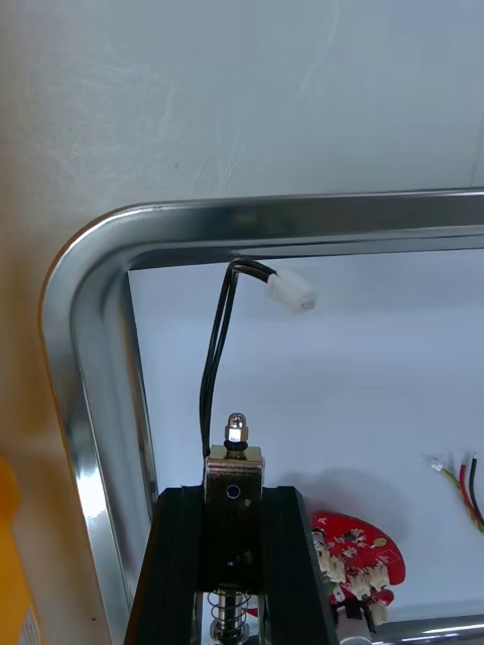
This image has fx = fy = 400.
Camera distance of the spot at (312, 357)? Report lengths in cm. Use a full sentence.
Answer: The spot at (312, 357) has a depth from the camera of 16.3 cm.
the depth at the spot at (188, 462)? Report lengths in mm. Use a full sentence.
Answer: In camera coordinates, the spot at (188, 462) has a depth of 176 mm.
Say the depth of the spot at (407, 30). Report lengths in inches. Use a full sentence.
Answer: Looking through the camera, the spot at (407, 30) is about 5.1 in away.
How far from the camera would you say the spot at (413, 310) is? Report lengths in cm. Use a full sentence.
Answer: The z-distance from the camera to the spot at (413, 310) is 16.0 cm.
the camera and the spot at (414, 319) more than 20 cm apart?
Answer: No.
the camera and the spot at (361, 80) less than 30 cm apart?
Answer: Yes.
